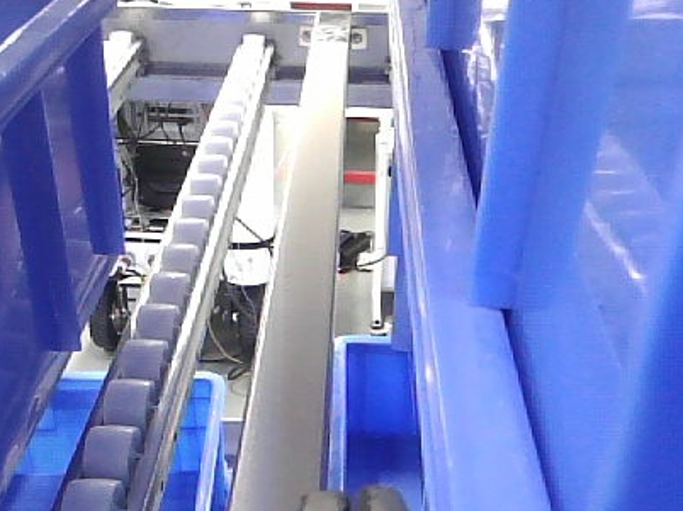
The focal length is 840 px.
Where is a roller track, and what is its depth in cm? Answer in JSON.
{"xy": [129, 421], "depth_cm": 43.6}
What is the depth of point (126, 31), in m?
0.875
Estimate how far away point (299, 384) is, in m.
0.450
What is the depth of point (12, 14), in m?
0.469
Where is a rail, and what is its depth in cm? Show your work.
Pixel: (298, 301)
Endpoints: (260, 324), (332, 336)
Size in pixels = √((332 − 260)² + (336 − 324)²) = 73 px
Actual size ≈ 4.5 cm
Distance from the camera = focal length × actual size ÷ size in pixels = 840 × 4.5 ÷ 73 = 51.8 cm
